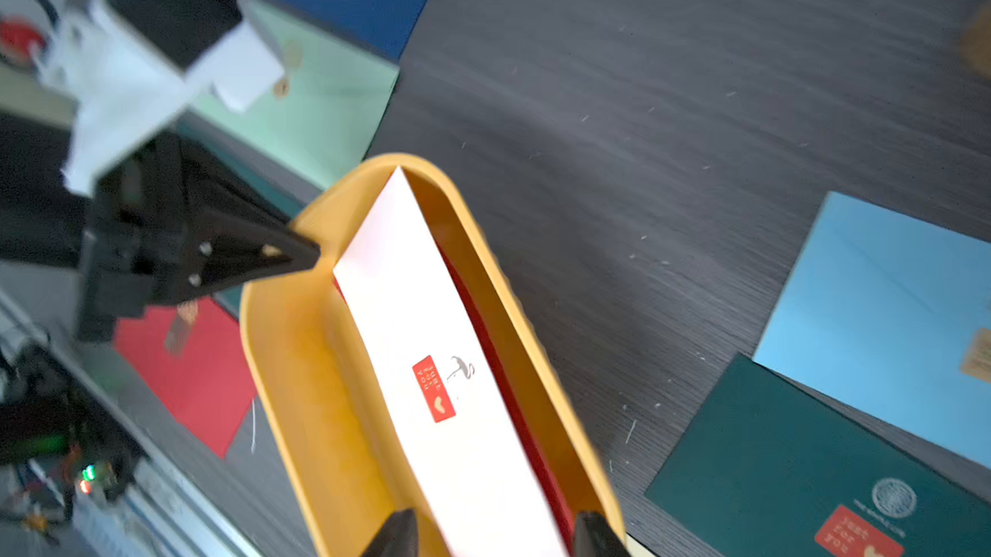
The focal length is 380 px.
Determine the left-right offset of the light blue envelope at (922, 321) from the fingertips.
A: 0.24m left B: 0.24m right
-> B
Give the along-axis distance from the fingertip plane to the light blue envelope at (922, 321).
A: 0.14m B: 0.09m C: 0.06m
-> A
